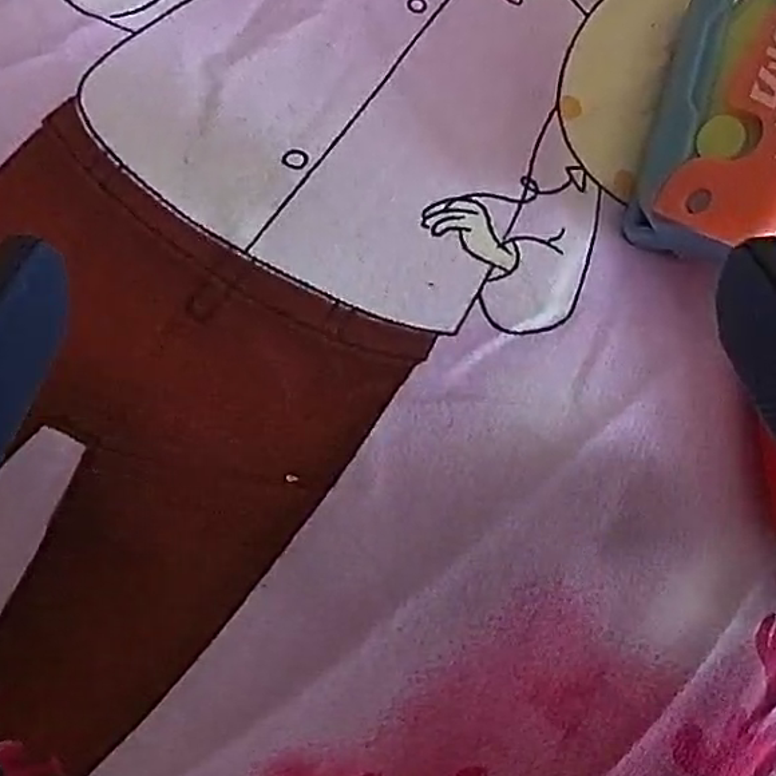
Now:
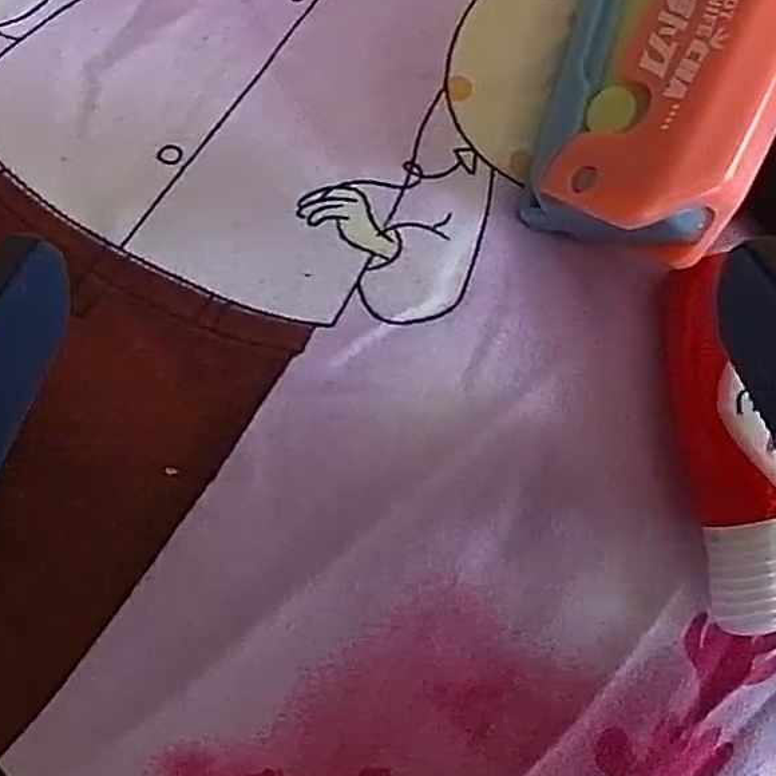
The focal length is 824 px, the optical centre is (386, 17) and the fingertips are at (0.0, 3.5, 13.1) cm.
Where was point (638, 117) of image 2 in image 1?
[750, 145]
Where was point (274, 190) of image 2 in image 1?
[398, 200]
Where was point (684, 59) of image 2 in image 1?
out of view
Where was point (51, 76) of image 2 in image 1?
[171, 72]
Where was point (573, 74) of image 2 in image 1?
[679, 101]
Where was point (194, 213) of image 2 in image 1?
[319, 219]
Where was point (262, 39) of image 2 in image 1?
[384, 48]
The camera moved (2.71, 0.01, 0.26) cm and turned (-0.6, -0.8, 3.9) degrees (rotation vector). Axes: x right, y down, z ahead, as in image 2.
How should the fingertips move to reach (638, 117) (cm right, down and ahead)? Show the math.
Same point in image 1: (750, 145)
Lens distortion: too large to triangulate
Depth by eye ≈ 13.7 cm
Right of the camera ≈ 4.4 cm
Down from the camera ≈ 1.7 cm
From the fingertips = (right, down, depth) - fingertips = (4.4, 1.7, 13.7) - (0.0, 3.5, 13.1) = (4.4, -1.8, 0.6) cm
If I closed now, would that point be between the fingertips? maybe
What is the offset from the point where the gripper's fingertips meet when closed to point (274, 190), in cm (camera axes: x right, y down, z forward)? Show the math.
Same point in image 1: (398, 200)
Lens distortion: small
Without the rotation = (398, 200) rotated by (0.6, 0.8, -3.9) degrees = (422, 189)
Parallax in x = 422 - 274 = 148 px
Pixels from centre = 422 - 386 = 36 px
Depth = (focal length · move right - pixels from centre · move ahead) / parallax = (824 · 2.71 - 36 · 0.26) / 148 = (2233.04 - 9.36) / 148 = 2223.68 / 148 = 15.0 cm
Right of the camera = (x - centre x) · depth / focal length = (274 - 386) · 15.0 / 824 = -2.0 cm
Down from the camera = (y - centre y) · depth / focal length = (190 - 17) · 15.0 / 824 = 3.1 cm
From the fingertips = (right, down, depth) - fingertips = (-2.0, 3.1, 15.0) - (0.0, 3.5, 13.1) = (-2.0, -0.4, 1.9) cm
If I closed now, would that point be between the fingertips? no
